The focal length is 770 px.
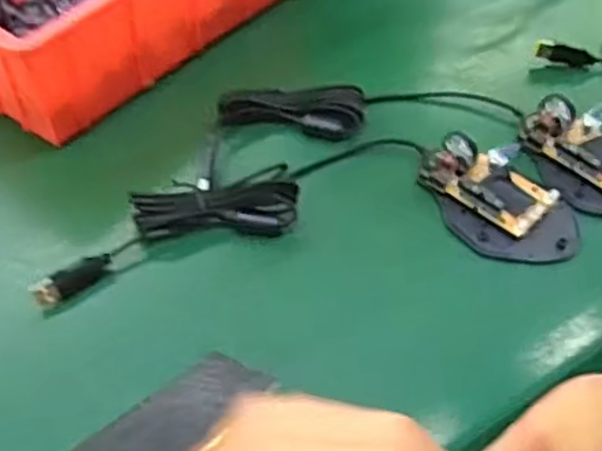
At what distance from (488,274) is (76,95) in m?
0.280

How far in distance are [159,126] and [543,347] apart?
294 mm

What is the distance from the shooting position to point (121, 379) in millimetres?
423

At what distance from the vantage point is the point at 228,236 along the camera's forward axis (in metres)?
0.475

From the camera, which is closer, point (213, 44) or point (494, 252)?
point (494, 252)

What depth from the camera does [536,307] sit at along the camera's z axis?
1.482ft

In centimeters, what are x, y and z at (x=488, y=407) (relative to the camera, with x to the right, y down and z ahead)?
(11.0, 10.7, 44.1)

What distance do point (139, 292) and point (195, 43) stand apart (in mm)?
208

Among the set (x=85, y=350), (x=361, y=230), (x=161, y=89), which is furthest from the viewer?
(x=161, y=89)

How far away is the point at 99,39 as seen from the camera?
49.1 cm

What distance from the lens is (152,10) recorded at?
516 mm

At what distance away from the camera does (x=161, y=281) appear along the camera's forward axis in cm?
45.5

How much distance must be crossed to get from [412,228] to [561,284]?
96 mm

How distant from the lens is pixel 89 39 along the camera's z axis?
486 mm

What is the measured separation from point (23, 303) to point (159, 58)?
20.2cm

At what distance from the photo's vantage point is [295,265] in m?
0.471

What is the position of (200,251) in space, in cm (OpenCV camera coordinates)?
(-6.1, 1.6, 46.9)

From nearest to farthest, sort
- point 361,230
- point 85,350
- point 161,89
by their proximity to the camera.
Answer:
point 85,350
point 361,230
point 161,89

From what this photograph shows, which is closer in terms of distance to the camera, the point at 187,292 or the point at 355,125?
the point at 187,292

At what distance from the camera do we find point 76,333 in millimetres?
431

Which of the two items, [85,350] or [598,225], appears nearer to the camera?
[85,350]

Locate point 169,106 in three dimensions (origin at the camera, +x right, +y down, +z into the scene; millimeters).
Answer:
(-92, -82, 552)

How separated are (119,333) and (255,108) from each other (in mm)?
179
